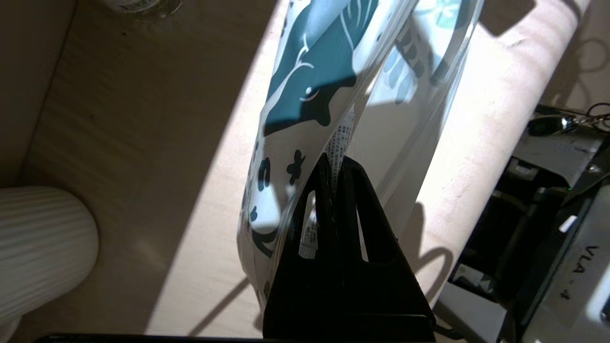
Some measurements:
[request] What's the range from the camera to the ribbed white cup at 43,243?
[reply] Seen from the camera, the ribbed white cup at 43,243 lies at a depth of 20.8 centimetres.
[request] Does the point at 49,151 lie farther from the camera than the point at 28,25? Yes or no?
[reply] Yes
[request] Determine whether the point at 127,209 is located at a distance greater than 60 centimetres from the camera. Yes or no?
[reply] No
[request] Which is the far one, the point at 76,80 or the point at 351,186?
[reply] Comparing how far the point at 76,80 and the point at 351,186 are from the camera, the farther is the point at 76,80.
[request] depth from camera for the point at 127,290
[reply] Looking through the camera, the point at 127,290 is about 26.1 centimetres away.
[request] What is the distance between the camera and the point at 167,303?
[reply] In this image, the depth of the point at 167,303 is roughly 25.7 centimetres.
